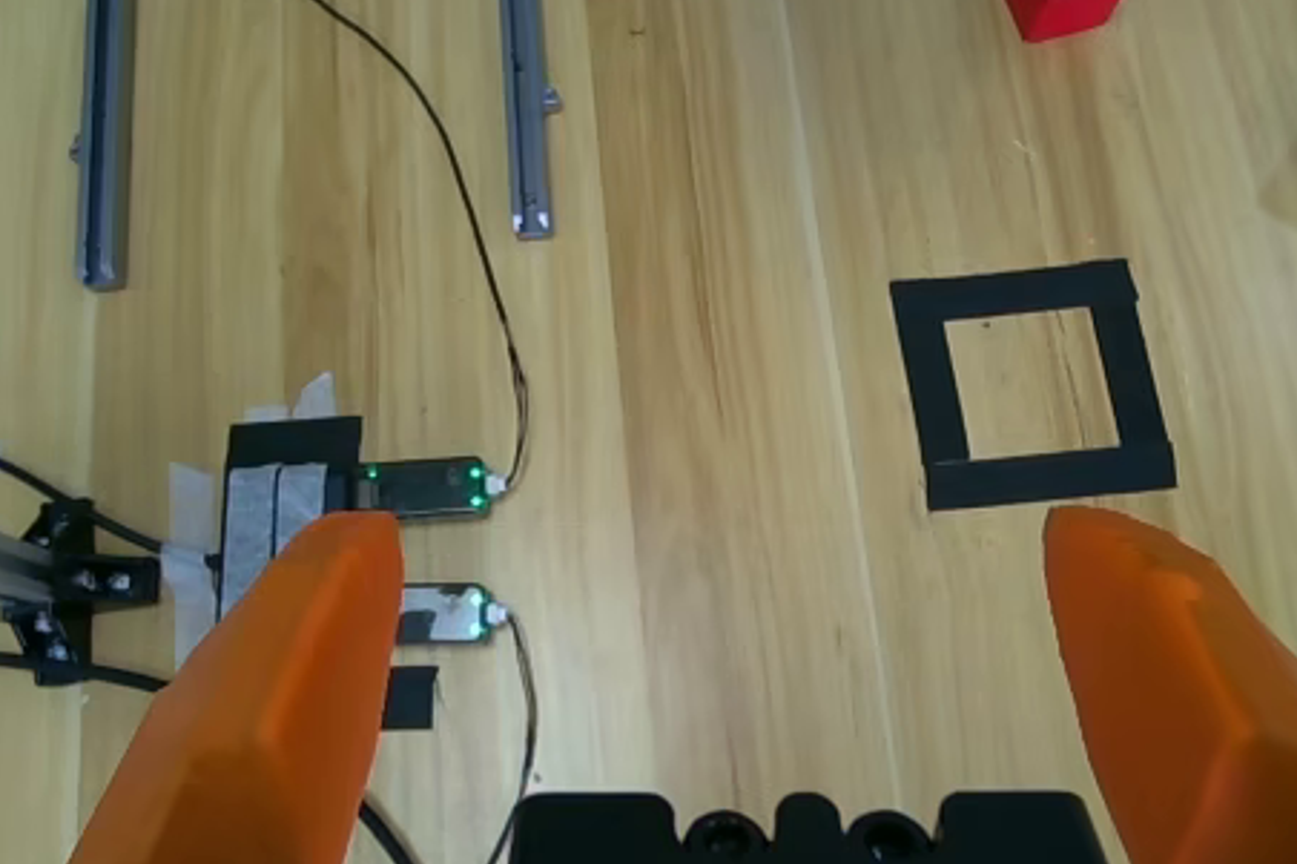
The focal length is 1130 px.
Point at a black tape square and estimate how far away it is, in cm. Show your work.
Pixel: (962, 483)
Edges: (911, 398), (1148, 372)
Apparent size = √((1148 − 911)² + (398 − 372)²) = 238 px
True size ≈ 10.0 cm
Distance = focal length × true size / apparent size = 1130 × 10.0 / 238 = 47.5 cm
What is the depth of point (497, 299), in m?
0.482
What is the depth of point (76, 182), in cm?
50.4
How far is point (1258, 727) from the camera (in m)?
0.101
